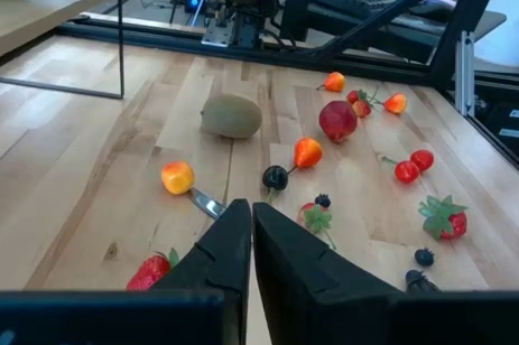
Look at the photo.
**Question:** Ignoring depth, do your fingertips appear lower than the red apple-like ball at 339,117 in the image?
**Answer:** Yes.

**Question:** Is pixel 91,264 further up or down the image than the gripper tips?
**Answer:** Pixel 91,264 is further down in the image.

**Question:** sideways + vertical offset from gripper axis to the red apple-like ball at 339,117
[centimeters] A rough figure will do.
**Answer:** The gripper should go 14 cm to the right and 6 cm down.

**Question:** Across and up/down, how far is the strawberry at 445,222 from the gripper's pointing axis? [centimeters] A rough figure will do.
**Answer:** Aligning the claw with the strawberry at 445,222 in the end effector's frame takes 19 cm to the right and 11 cm down.

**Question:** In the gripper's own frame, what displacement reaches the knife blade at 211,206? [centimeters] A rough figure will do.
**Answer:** In the end effector's own frame, reaching the knife blade at 211,206 takes a move of 2 cm to the left, 10 cm down and 20 cm forward.

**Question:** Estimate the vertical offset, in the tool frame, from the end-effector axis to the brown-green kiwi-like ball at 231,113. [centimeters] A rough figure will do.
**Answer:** It's 5 cm down.

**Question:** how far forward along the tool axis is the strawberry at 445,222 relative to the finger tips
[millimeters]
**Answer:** 189 mm or so.

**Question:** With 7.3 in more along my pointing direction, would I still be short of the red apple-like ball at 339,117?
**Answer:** yes

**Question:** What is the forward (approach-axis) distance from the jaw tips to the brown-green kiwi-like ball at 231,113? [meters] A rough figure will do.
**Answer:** Roughly 0.31 m.

